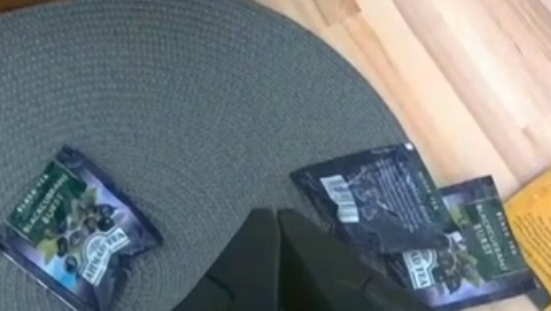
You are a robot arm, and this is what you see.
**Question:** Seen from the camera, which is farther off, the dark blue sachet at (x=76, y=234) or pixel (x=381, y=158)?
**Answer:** pixel (x=381, y=158)

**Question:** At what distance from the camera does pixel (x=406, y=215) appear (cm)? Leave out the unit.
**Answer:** 28.2

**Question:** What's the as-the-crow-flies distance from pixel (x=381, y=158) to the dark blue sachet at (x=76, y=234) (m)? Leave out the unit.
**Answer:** 0.170

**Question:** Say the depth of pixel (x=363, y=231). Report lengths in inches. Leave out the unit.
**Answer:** 10.8

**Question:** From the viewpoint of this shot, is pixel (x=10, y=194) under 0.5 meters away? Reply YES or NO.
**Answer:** YES

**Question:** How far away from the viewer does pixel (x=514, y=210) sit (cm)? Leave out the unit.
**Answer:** 30.7

